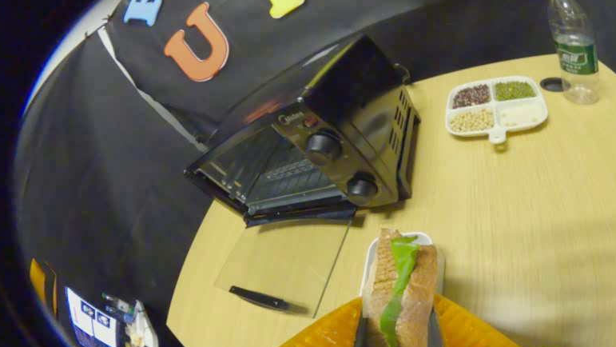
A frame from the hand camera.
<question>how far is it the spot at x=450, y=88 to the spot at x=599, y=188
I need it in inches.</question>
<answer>roughly 13.8 inches</answer>
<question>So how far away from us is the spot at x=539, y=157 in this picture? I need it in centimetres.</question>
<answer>20.1 centimetres.</answer>
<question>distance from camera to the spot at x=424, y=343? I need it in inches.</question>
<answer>The depth is 3.3 inches.</answer>
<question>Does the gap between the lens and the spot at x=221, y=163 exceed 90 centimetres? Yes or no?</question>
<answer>No.</answer>
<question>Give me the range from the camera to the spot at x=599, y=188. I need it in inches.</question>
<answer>Roughly 4.8 inches.</answer>
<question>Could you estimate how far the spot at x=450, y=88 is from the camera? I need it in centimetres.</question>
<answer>Estimated at 40.9 centimetres.</answer>
